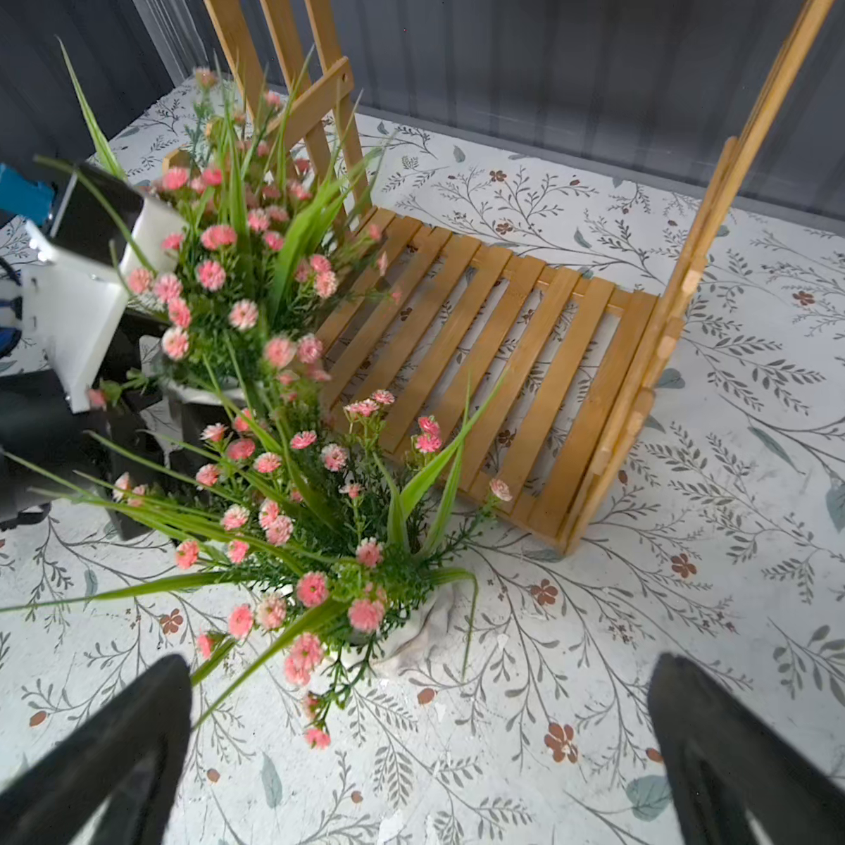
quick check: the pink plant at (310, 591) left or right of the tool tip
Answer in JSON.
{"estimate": "left"}

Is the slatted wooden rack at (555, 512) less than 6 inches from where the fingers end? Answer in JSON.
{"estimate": false}

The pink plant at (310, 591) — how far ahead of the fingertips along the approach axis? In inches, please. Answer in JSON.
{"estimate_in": 2.3}

